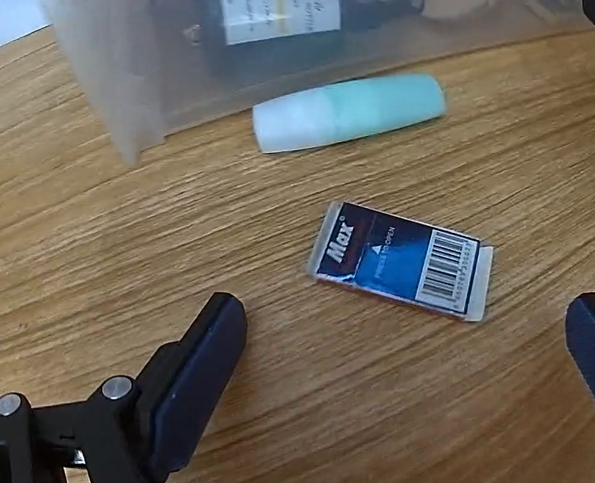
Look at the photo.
<question>Estimate how far from the lens the spot at pixel (517, 335) is. In centimetres, please.</question>
<answer>12.2 cm from the camera.</answer>
<question>how far away is the spot at pixel (93, 333) from the spot at pixel (589, 118)
In centimetres, please.</question>
<answer>roughly 21.6 cm</answer>
<question>Am I right that the spot at pixel (589, 118) is closer to the camera than the spot at pixel (93, 333), or not? Reply YES or NO.</question>
<answer>NO.</answer>
<question>whats closer to the camera the spot at pixel (456, 326) or the spot at pixel (550, 8)</question>
<answer>The spot at pixel (456, 326), it seems.</answer>
